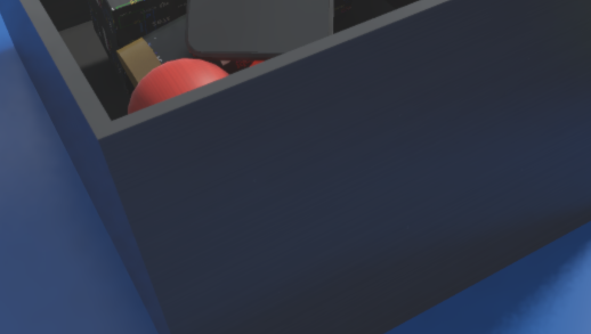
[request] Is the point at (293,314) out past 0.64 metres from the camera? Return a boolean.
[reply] false
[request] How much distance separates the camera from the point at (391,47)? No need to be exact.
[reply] 0.30 metres
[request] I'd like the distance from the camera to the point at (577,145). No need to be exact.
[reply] 0.39 metres
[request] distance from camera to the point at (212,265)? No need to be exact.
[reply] 0.32 metres
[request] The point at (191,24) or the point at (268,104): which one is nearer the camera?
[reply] the point at (268,104)
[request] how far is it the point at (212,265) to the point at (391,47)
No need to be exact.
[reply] 0.11 metres
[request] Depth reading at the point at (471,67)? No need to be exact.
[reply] 0.33 metres
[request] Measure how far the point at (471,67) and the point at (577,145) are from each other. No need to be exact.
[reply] 0.10 metres
